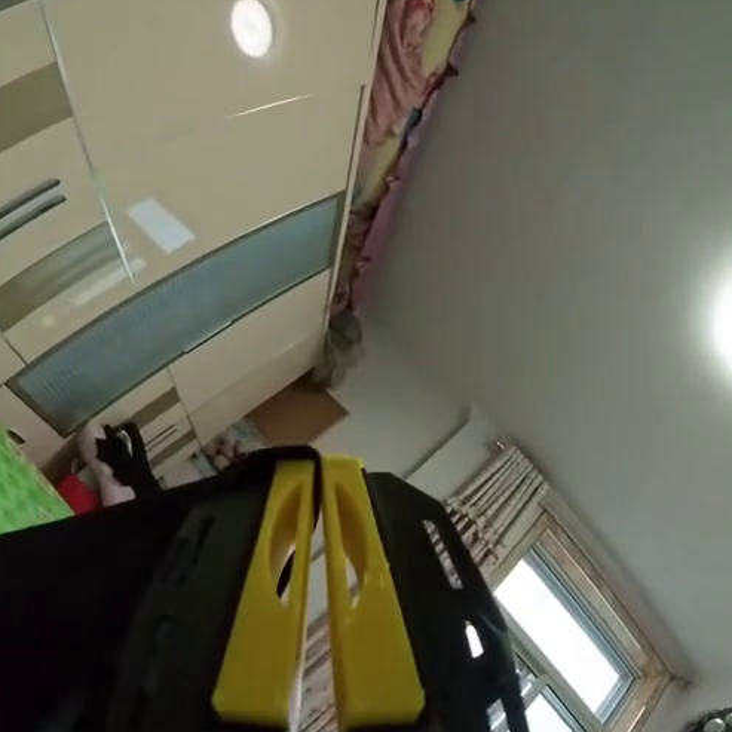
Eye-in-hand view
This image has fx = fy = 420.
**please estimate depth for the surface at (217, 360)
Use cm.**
241.0 cm or so.

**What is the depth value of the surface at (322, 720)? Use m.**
Approximately 2.167 m.

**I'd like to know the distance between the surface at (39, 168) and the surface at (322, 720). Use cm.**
It comes to 336.4 cm.

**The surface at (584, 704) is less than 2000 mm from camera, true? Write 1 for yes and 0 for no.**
0

